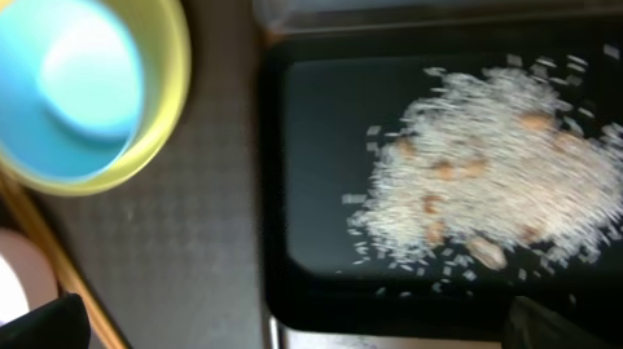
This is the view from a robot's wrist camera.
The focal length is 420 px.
**Question:** Please report the distance between the lens and point (382,234). A rough figure will do.
**Answer:** 12 inches

**Question:** Estimate depth: point (580,164). A rough figure will do.
**Answer:** 11 inches

**Question:** Point (170,188): less than 5 inches from camera? Write 1 for yes and 0 for no.
**Answer:** 0

**Question:** Please tell me the depth of point (464,208) as seen from the camera. A rough figure will do.
**Answer:** 11 inches

**Question:** Tell me how far it is between point (580,164) and point (464,208). A rough figure will do.
**Answer:** 3 inches

